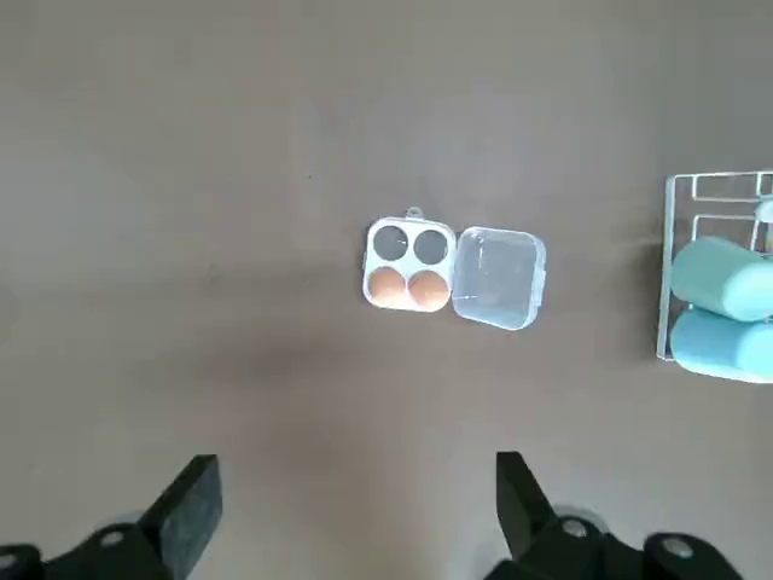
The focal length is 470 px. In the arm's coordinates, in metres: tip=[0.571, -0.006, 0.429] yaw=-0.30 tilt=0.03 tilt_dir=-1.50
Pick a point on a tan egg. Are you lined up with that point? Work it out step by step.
Tan egg: pixel (428, 286)
Going straight down, the gripper lands at: (377, 292)
Error right in the image ≈ 0.057 m
Error up in the image ≈ 0.004 m
Image right, in the arm's axes = (cos(yaw), sin(yaw)) = (cos(-0.30), sin(-0.30)) = (0.955, -0.296)
Image up, in the arm's axes = (-sin(yaw), cos(yaw)) = (0.296, 0.955)
Move = error right · image right + error up · image up = 0.057 · (0.955, -0.296) + 0.004 · (0.296, 0.955) = (0.056, -0.013) m
New position = tip + move = (0.571, -0.006) + (0.056, -0.013) = (0.627, -0.019) m
Length of the move = √(0.056² + (-0.013)²) = 0.057 m
Lined up (within 0.02 m)? 0.057 ≥ 0.02, so no
